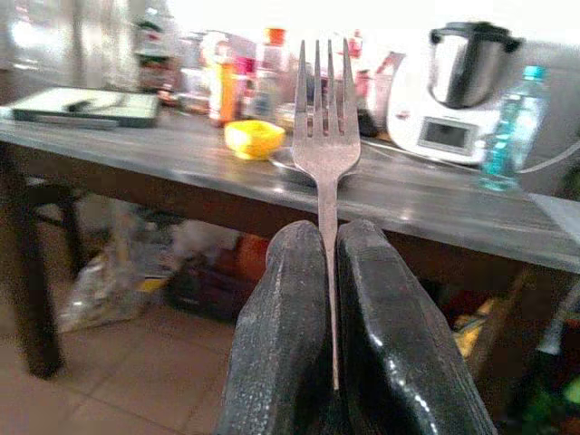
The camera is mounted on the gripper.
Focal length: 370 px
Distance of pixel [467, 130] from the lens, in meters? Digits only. 0.841
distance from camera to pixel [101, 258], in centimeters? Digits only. 125.0
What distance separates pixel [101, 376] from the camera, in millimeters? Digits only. 1033
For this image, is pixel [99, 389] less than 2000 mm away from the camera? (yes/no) Yes
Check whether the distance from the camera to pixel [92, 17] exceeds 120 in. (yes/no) No
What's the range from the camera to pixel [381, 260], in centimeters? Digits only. 7.3
